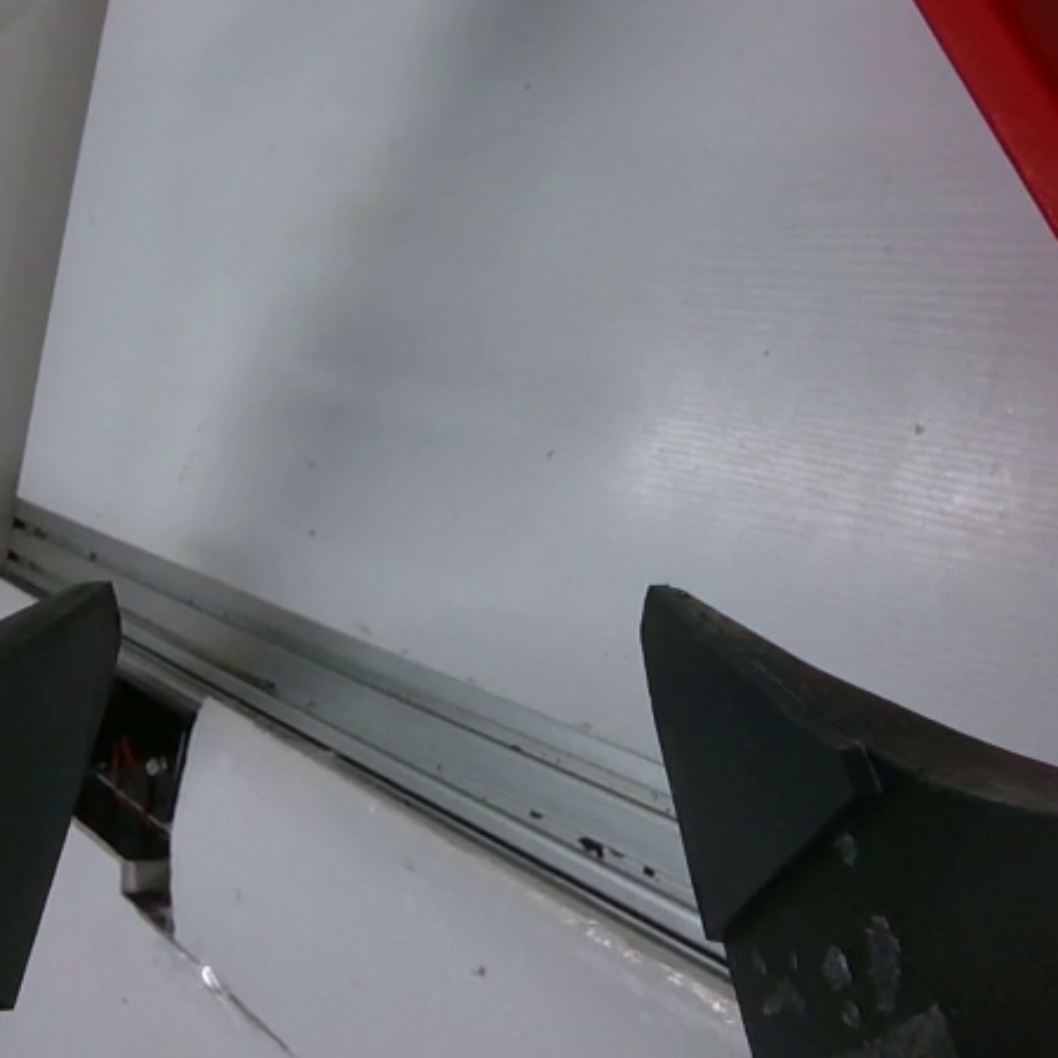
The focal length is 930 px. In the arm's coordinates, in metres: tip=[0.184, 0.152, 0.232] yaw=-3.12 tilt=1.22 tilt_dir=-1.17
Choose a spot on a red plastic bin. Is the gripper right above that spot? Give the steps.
Red plastic bin: at (1014, 17)
Spot straight below the gripper: (874, 635)
Offset right in the picture ≈ 0.072 m
Offset up in the picture ≈ 0.147 m
Picture right, in the arm's axes = (cos(yaw), sin(yaw)) = (cos(-3.12), sin(-3.12)) = (-1.000, -0.022)
Picture up, in the arm's axes = (-sin(yaw), cos(yaw)) = (0.022, -1.000)
Move = offset right × picture right + offset up × picture up = 0.072 × (-1.000, -0.022) + 0.147 × (0.022, -1.000) = (-0.069, -0.149) m
New position = tip + move = (0.184, 0.152) + (-0.069, -0.149) = (0.115, 0.003) m
Distance to move = √((-0.069)² + (-0.149)²) = 0.164 m
Lined up (within 0.02 m)? 0.164 ≥ 0.02, so no
